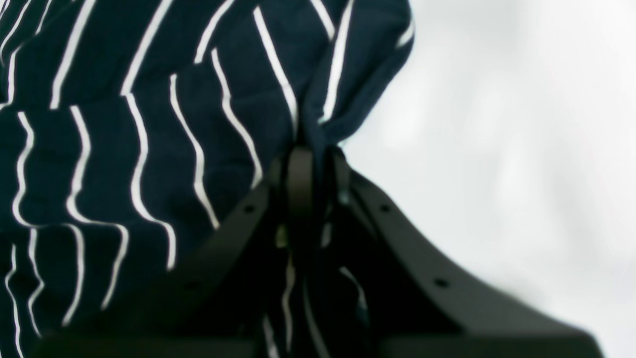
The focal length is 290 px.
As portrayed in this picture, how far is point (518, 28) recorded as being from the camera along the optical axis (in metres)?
0.102

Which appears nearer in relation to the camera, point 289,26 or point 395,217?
point 395,217

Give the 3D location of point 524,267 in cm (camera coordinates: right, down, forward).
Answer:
(6.8, 2.9, 9.2)

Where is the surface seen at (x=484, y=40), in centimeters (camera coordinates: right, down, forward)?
(6.2, -5.1, 10.5)

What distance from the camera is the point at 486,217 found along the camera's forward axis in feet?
0.318

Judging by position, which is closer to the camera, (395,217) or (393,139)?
(395,217)

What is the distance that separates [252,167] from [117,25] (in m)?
0.097

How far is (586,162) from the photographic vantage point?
9.1cm

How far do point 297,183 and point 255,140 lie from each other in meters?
0.035

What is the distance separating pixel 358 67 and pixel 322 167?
0.041m

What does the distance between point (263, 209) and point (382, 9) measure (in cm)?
8.8

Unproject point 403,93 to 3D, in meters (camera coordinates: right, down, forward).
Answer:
(0.033, -0.033, 0.109)

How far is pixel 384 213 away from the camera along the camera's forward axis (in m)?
0.080

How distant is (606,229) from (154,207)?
0.168 m

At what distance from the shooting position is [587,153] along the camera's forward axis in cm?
9.2

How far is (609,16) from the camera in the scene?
0.096m

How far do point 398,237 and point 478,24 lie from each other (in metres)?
0.090

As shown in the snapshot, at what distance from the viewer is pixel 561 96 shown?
0.315ft

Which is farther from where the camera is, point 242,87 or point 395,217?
point 242,87

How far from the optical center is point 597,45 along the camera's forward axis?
95mm

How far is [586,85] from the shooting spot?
0.094 m
